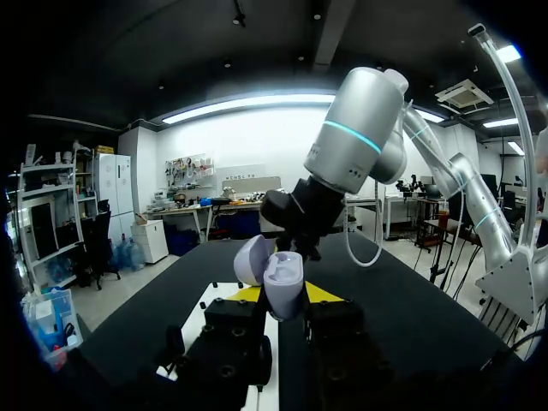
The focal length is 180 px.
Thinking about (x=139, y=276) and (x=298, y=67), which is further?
(x=298, y=67)

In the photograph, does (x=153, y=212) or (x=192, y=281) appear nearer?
(x=192, y=281)

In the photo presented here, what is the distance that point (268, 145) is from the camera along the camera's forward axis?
3.072 metres

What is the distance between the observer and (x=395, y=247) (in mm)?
2431

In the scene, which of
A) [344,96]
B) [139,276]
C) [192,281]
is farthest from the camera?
[139,276]

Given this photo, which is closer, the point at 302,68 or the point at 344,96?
the point at 344,96

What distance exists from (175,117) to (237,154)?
57.86 inches

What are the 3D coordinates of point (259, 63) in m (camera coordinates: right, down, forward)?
(-0.463, -2.619, 2.274)

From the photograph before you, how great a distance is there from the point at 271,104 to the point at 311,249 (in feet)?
11.431

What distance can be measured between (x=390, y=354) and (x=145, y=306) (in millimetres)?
458

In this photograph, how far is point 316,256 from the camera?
0.883 feet

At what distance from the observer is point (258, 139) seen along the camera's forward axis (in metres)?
3.058

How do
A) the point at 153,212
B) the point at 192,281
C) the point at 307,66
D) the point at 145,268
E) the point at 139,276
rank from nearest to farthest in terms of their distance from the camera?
the point at 192,281
the point at 139,276
the point at 145,268
the point at 307,66
the point at 153,212

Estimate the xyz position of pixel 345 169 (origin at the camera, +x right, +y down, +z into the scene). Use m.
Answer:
(0.076, -0.059, 0.221)

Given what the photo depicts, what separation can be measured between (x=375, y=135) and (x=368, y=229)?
316.4 centimetres

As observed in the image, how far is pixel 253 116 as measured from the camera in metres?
3.011

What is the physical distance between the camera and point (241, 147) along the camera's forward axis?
307.3cm

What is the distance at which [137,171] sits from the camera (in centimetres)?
251.4

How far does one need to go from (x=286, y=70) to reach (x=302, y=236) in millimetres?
3263

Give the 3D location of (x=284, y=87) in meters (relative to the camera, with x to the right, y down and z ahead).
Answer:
(-0.034, -2.133, 2.470)

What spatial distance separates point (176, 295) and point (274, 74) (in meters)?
3.293

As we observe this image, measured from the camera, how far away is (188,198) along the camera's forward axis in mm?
3140

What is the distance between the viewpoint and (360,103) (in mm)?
186
